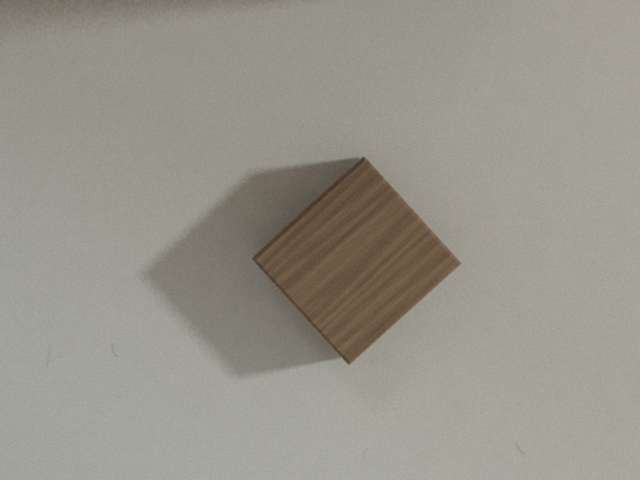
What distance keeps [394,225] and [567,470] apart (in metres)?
0.097

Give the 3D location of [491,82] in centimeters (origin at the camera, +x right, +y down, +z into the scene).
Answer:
(5.2, -4.8, 54.8)

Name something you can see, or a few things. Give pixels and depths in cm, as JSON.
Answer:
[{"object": "block", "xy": [356, 260], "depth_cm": 52.7}]

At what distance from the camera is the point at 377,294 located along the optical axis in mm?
527

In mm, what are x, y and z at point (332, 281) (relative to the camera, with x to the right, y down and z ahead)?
(4, 12, 527)

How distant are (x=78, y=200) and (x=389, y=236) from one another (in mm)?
98

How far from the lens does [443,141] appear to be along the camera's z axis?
0.549m

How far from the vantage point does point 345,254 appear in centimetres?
52.7

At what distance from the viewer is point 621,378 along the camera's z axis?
0.552m

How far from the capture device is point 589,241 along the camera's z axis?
55.0 centimetres

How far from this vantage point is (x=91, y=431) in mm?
553

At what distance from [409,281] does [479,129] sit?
5.5 cm

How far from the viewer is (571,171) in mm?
549

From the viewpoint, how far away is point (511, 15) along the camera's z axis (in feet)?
1.794

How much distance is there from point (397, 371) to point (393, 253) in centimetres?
4.4
